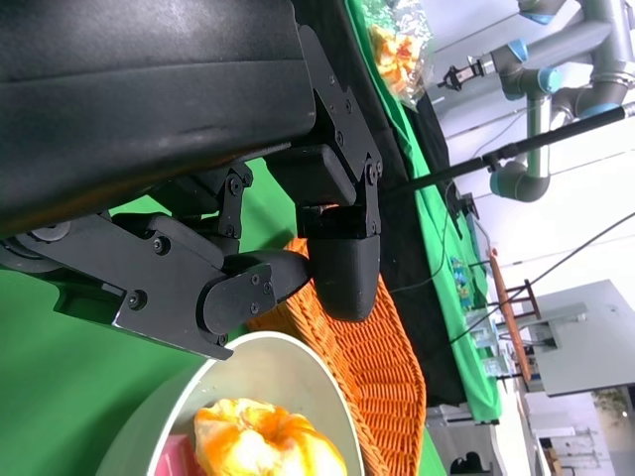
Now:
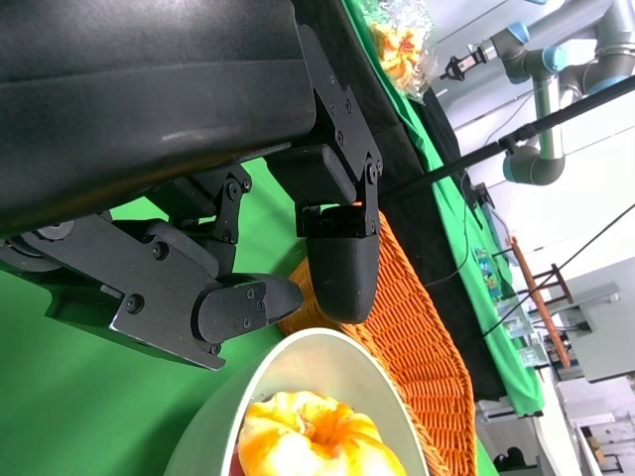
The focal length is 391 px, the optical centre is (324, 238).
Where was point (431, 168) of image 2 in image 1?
[416, 175]
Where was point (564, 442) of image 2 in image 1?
[519, 451]
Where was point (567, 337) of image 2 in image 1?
[533, 351]
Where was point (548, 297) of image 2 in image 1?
[519, 311]
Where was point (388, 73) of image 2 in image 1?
[384, 78]
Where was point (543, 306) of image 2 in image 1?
[511, 320]
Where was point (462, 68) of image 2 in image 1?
[460, 79]
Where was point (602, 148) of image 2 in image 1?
[588, 171]
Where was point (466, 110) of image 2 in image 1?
[461, 120]
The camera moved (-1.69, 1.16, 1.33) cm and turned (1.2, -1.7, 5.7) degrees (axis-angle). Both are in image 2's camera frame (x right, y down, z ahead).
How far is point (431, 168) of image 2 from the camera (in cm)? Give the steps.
In image 1: (416, 175)
Lens distortion: small
With the camera's turn undone = (416, 175) rotated by (-1.2, 1.7, -5.7) degrees = (422, 174)
Parallax in x = 422 - 431 = -9 px, too small to triangulate
Depth ≈ 84.3 cm
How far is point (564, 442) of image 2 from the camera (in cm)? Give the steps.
In image 1: (519, 451)
Lens distortion: small
With the camera's turn undone = (519, 451) rotated by (-1.2, 1.7, -5.7) degrees = (557, 444)
Parallax in x = 557 - 564 = -7 px, too small to triangulate
Depth ≈ 132.1 cm
